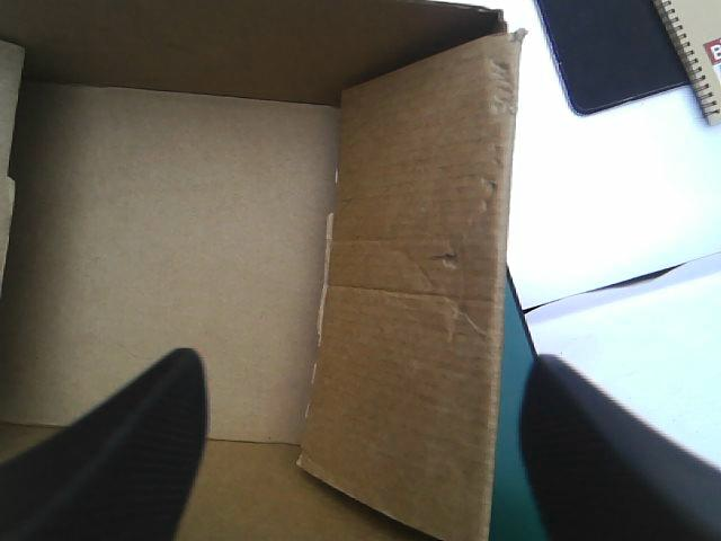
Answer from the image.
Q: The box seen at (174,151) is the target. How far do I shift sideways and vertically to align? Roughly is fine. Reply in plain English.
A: Just 100 mm left and 15 mm up.
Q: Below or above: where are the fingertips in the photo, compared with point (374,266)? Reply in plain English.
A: In the photo, the fingertips are below point (374,266).
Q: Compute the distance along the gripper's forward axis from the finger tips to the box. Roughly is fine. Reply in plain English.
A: 191 mm more.
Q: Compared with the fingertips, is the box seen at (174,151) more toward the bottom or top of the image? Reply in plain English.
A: The box seen at (174,151) is closer to the top edge than the fingertips.
